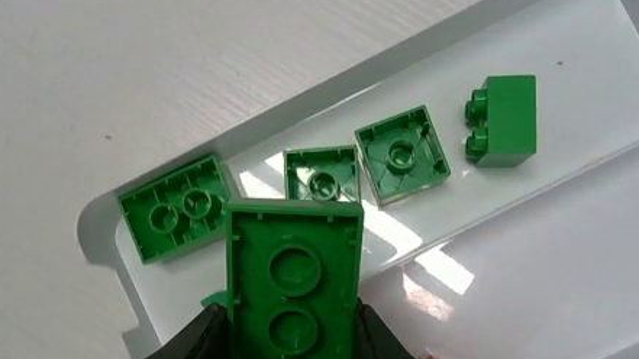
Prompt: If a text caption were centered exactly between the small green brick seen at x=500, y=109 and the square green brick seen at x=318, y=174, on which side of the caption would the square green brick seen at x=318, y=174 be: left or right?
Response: left

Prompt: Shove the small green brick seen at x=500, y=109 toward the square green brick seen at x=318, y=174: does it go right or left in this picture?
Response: left

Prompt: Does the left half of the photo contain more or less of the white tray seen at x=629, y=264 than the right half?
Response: less

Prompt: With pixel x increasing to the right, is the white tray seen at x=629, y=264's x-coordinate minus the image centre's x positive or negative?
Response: positive

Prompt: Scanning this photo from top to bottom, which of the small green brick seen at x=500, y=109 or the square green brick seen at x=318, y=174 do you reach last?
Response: the square green brick

